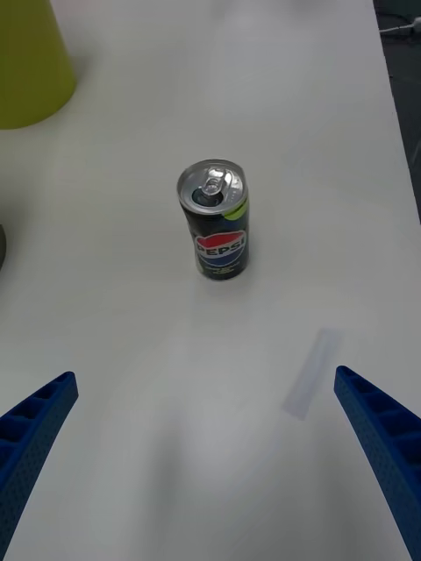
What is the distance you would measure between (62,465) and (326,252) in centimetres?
29.2

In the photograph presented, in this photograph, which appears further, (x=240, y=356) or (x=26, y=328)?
(x=26, y=328)

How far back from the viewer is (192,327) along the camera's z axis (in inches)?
12.14

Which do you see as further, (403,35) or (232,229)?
(403,35)

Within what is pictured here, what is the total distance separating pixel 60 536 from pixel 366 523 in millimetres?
215

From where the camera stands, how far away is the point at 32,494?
0.261m

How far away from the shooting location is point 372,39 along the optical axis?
0.467 meters

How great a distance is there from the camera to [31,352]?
0.314m

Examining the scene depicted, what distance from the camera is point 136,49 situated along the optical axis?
1.705 ft

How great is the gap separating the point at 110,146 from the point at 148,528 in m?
0.398

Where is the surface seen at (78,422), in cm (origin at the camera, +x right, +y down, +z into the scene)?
(-10.7, 11.5, 28.1)

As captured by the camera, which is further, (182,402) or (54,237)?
(54,237)

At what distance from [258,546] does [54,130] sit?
0.502 meters

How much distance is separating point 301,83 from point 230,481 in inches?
18.05

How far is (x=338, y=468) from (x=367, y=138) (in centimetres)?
34.1

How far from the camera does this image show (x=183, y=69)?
483mm

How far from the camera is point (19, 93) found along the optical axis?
428 millimetres

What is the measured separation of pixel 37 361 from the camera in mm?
309

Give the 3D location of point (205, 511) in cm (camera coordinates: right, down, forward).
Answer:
(-0.3, 16.4, 24.4)

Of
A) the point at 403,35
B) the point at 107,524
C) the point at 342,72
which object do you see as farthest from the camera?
the point at 403,35

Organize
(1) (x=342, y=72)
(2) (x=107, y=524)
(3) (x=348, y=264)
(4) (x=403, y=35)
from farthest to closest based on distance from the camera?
(4) (x=403, y=35), (1) (x=342, y=72), (3) (x=348, y=264), (2) (x=107, y=524)

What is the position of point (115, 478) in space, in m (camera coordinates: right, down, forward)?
(-0.071, 0.149, 0.260)

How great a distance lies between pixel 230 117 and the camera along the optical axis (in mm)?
429
